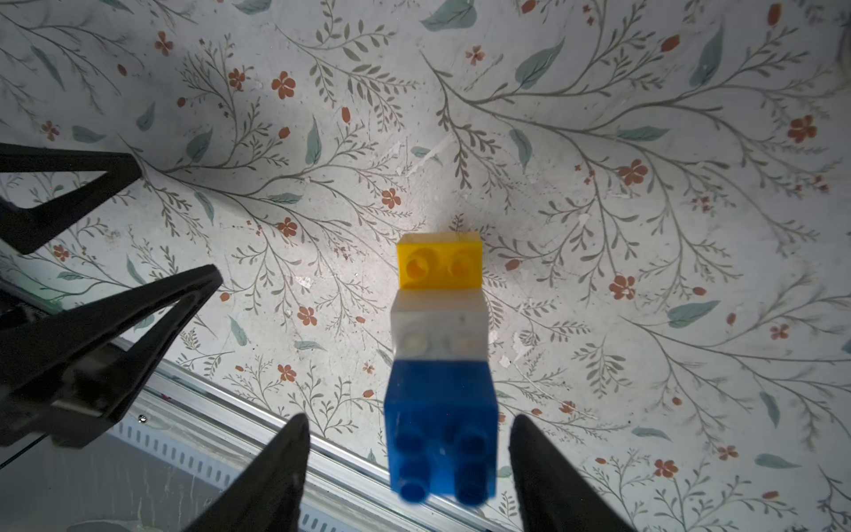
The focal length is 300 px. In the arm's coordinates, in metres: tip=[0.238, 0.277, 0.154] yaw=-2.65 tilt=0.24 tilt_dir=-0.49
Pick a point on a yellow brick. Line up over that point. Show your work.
Yellow brick: at (439, 257)
Spot straight below the gripper: (414, 431)
Gap right in the image: about 0.005 m
Gap up in the image: about 0.046 m
Image right, in the arm's axes = (cos(yaw), sin(yaw)) = (cos(-2.65), sin(-2.65)) = (-0.882, -0.472)
Image up, in the arm's axes = (-sin(yaw), cos(yaw)) = (0.472, -0.882)
Move = gap right * image right + gap up * image up = 0.005 * (-0.882, -0.472) + 0.046 * (0.472, -0.882) = (0.017, -0.043) m
Goal = tip + move = (0.238, 0.277) + (0.017, -0.043) = (0.255, 0.234) m
Length of the move = sqrt(0.017^2 + (-0.043)^2) = 0.046 m
Lined up before moving (within 0.02 m)? 0.046 >= 0.02, so no
